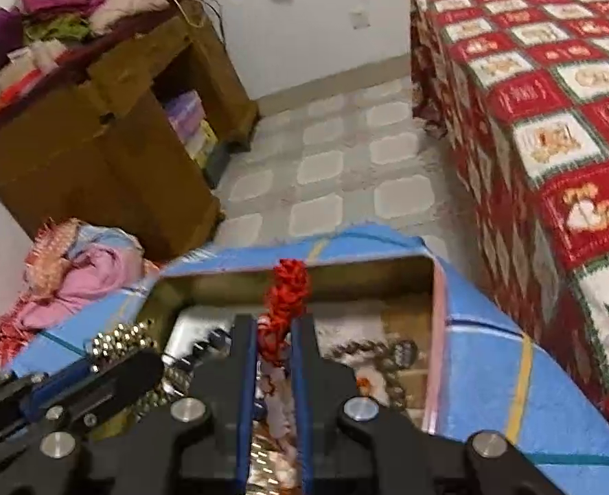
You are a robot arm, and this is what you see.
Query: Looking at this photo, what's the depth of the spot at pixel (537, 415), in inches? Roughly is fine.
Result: 7 inches.
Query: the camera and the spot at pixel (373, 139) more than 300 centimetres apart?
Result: No.
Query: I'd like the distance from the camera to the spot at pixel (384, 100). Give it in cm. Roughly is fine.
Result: 180 centimetres.
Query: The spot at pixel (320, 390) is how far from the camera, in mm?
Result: 89 millimetres.
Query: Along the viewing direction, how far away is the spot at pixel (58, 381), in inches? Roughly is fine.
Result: 6 inches.
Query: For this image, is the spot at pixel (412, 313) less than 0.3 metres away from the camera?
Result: Yes.
